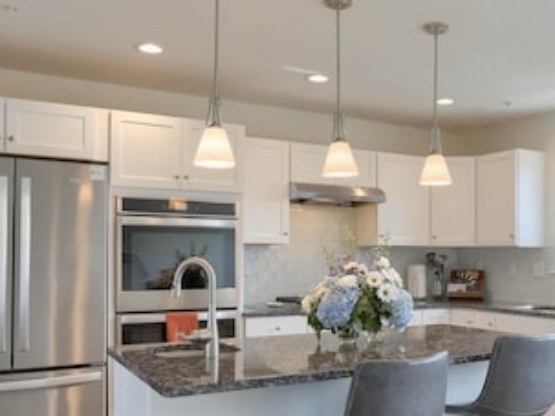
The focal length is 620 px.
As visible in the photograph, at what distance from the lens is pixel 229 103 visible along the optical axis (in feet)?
16.2

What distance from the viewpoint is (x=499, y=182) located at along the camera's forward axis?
4.88 m

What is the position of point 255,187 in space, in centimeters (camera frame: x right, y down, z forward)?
(-14, -13, 458)

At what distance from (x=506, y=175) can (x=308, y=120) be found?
5.44 ft

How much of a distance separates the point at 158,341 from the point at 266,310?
78cm

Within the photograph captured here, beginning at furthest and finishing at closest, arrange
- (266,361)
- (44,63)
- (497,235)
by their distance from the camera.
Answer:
(497,235)
(44,63)
(266,361)

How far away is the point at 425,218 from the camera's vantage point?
204 inches

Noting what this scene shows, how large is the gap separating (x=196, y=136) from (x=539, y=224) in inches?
108

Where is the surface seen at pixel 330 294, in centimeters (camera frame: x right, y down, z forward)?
(21, 33, 237)

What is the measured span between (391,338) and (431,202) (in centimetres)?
262

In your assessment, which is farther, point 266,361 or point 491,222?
point 491,222

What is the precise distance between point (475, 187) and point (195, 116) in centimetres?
233

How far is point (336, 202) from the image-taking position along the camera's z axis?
5.06 m

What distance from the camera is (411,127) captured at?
5616 millimetres

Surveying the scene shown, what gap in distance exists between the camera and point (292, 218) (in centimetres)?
505

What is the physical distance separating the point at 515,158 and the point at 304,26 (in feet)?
7.57

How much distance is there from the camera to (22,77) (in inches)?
169

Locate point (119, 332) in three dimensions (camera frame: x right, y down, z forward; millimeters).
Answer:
(-925, 753, 3815)

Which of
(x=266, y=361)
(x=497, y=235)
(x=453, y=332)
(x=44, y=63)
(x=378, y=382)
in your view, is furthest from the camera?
(x=497, y=235)

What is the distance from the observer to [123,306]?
151 inches

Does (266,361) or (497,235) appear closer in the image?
(266,361)

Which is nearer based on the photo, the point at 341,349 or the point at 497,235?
the point at 341,349

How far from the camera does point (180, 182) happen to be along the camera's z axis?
4075mm
